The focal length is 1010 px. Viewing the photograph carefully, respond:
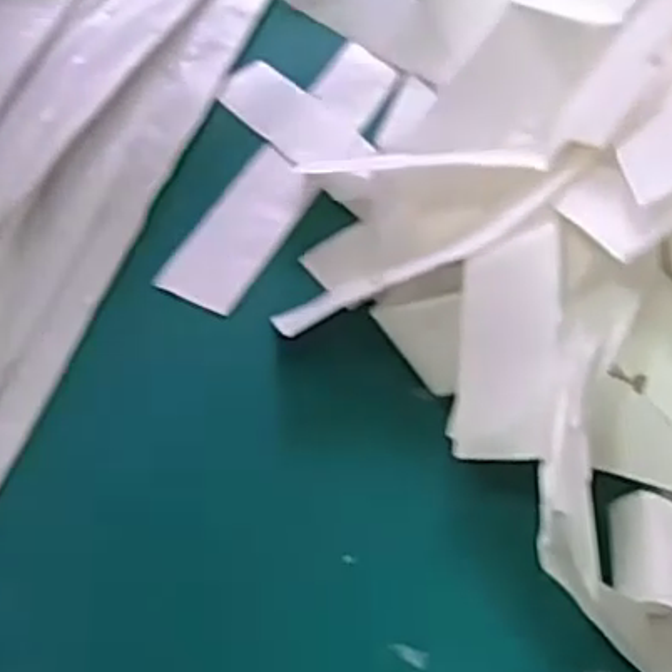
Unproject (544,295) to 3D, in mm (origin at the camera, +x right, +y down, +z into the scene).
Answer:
(98, -20, 482)

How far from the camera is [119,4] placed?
645 mm

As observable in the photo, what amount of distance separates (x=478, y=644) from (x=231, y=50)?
41.6 centimetres

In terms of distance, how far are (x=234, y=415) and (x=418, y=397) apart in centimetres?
8.9

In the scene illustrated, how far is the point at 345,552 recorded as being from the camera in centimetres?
45.4

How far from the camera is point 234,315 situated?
1.747ft

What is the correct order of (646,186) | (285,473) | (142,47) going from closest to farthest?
(646,186) → (285,473) → (142,47)

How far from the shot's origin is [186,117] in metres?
0.617

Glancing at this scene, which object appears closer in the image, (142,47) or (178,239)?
(178,239)

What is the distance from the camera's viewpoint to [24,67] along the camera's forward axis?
22.66 inches

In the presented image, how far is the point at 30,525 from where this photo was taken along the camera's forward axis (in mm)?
451

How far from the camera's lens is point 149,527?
0.458m

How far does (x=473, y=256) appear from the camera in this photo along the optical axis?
0.497 metres

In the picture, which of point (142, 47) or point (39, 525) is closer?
point (39, 525)

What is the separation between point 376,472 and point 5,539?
0.549 ft

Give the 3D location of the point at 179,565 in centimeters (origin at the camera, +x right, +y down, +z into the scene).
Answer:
(-6.8, 10.0, 44.9)

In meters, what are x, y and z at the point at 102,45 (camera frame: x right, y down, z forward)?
(-0.146, -0.181, 0.617)

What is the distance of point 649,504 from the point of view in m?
0.417

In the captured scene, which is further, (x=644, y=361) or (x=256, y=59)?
(x=256, y=59)

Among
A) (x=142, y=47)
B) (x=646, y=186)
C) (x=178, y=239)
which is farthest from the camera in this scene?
(x=142, y=47)

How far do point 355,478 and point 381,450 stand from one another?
0.018 m

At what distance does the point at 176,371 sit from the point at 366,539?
12.9 cm

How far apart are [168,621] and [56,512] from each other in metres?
0.072
